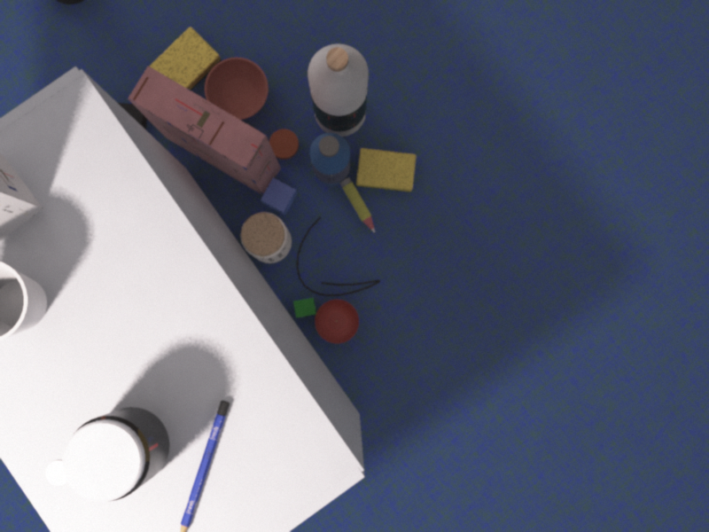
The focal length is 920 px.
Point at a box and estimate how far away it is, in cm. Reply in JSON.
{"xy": [206, 130], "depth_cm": 129.2}
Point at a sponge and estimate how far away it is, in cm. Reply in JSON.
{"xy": [187, 59], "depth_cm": 154.5}
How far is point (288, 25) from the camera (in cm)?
157.9
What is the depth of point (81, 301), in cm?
94.5
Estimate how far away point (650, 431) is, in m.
1.535
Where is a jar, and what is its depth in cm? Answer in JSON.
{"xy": [115, 454], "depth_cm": 82.0}
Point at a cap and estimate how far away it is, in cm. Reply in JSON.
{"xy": [284, 144], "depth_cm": 155.0}
